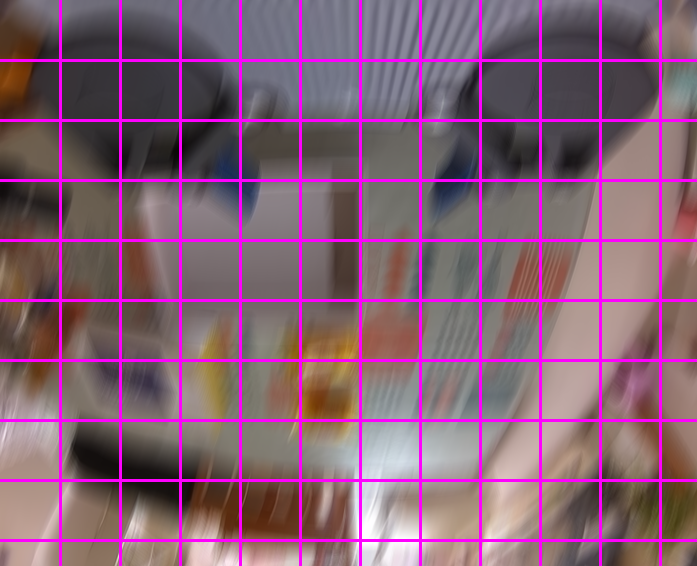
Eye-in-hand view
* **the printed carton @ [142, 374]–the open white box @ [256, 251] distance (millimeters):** 263
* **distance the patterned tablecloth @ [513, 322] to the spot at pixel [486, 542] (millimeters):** 3505
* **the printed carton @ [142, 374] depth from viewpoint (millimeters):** 410
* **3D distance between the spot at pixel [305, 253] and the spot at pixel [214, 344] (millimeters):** 203
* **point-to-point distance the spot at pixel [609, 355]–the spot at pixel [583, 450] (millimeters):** 744
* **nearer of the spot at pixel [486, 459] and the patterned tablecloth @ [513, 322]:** patterned tablecloth @ [513, 322]
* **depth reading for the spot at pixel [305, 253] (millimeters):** 391
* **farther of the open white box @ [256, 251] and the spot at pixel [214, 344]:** spot at pixel [214, 344]
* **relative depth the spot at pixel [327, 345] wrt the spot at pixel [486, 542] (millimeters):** -1941
